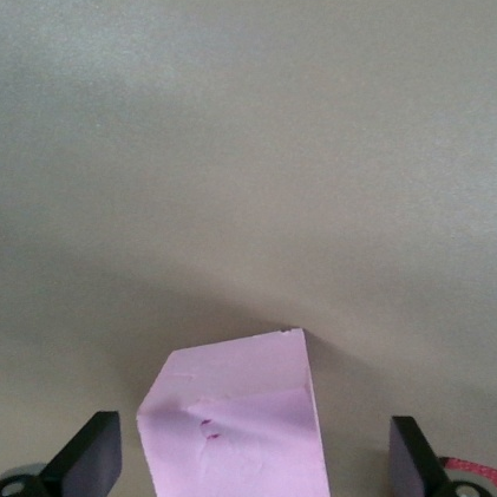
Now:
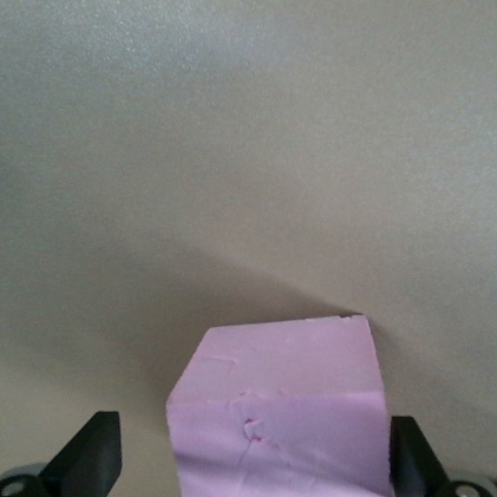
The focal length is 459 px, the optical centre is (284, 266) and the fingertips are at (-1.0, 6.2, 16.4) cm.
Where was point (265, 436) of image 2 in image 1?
[219, 433]
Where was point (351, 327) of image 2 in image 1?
[289, 339]
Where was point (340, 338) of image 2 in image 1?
[280, 349]
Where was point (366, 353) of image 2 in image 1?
[297, 358]
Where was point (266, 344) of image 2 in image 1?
[218, 359]
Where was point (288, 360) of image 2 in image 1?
[235, 369]
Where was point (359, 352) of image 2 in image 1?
[292, 358]
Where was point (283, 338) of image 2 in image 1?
[233, 353]
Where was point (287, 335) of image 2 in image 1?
[236, 351]
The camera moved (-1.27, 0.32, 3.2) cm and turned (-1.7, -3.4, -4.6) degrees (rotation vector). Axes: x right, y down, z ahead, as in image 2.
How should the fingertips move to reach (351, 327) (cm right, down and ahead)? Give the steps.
In image 1: (289, 339)
Lens distortion: small
Without the rotation = (289, 339) rotated by (1.7, 3.4, 4.6) degrees = (311, 326)
Disparity in x = 311 - 351 = -40 px
Pixels from centre = 311 - 284 = 27 px
Depth = (focal length × move right - pixels from centre × move ahead) / disparity = (459 × (-1.27) - 27 × 3.2) / (-40) = (-582.93 - 86.4) / (-40) = -669.33 / (-40) = 16.7 cm
Right of the camera = (x - centre x) × depth / focal length = (351 - 284) × 16.7 / 459 = 2.4 cm
Down from the camera = (y - centre y) × depth / focal length = (327 - 266) × 16.7 / 459 = 2.2 cm
Offset = (right, down, depth) - fingertips = (2.4, 2.2, 16.7) - (-1.0, 6.2, 16.4) = (3.4, -4.0, 0.3) cm
Would the fingertips close on that exact spot? no
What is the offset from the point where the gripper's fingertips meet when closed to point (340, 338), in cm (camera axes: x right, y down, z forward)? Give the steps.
In image 1: (280, 349)
Lens distortion: small
Without the rotation = (280, 349) rotated by (1.7, 3.4, 4.6) degrees = (301, 336)
Disparity in x = 301 - 340 = -39 px
Pixels from centre = 301 - 284 = 17 px
Depth = (focal length × move right - pixels from centre × move ahead) / disparity = (459 × (-1.27) - 17 × 3.2) / (-39) = (-582.93 - 54.4) / (-39) = -637.33 / (-39) = 16.3 cm
Right of the camera = (x - centre x) × depth / focal length = (340 - 284) × 16.3 / 459 = 2.0 cm
Down from the camera = (y - centre y) × depth / focal length = (338 - 266) × 16.3 / 459 = 2.6 cm
Offset = (right, down, depth) - fingertips = (2.0, 2.6, 16.3) - (-1.0, 6.2, 16.4) = (3.0, -3.6, -0.1) cm
Would the fingertips close on that exact spot? no
